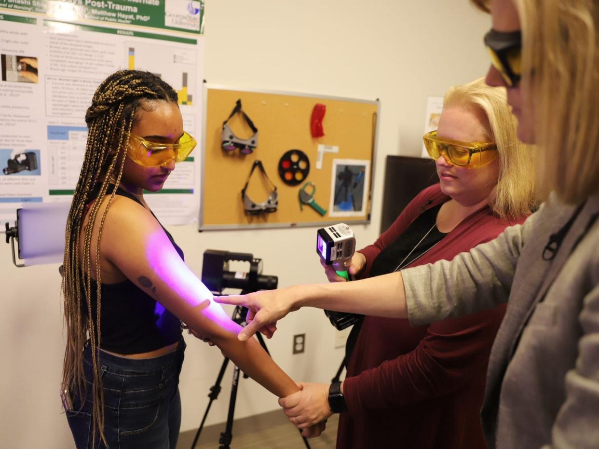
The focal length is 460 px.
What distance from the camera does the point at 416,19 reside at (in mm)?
3016

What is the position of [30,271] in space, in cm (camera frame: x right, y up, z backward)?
(-129, -23, -220)

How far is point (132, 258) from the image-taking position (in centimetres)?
121

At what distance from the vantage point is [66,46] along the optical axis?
2123 mm

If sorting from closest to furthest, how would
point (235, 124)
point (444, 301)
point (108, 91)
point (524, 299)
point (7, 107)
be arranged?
point (524, 299), point (444, 301), point (108, 91), point (7, 107), point (235, 124)

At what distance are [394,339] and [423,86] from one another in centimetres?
221

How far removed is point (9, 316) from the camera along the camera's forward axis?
220cm

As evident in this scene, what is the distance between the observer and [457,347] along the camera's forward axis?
49.3 inches

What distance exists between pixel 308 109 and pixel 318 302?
1757 millimetres

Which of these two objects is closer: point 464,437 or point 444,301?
point 444,301

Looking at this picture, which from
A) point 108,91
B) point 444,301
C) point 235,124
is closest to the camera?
point 444,301

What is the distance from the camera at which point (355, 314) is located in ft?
5.32

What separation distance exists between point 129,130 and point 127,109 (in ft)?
0.21

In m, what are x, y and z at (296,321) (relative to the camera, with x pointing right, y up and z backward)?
(-0.02, -0.63, -2.98)

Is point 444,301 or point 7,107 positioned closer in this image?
point 444,301

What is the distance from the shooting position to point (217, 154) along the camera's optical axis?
253cm

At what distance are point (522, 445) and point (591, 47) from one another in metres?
0.58

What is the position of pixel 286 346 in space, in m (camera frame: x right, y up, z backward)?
(-0.08, -0.79, -2.98)

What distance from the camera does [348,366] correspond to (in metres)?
1.67

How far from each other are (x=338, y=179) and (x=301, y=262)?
580 millimetres

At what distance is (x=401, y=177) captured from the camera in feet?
9.85

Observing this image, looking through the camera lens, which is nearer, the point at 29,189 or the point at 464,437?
the point at 464,437

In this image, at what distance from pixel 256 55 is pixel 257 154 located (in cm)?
54
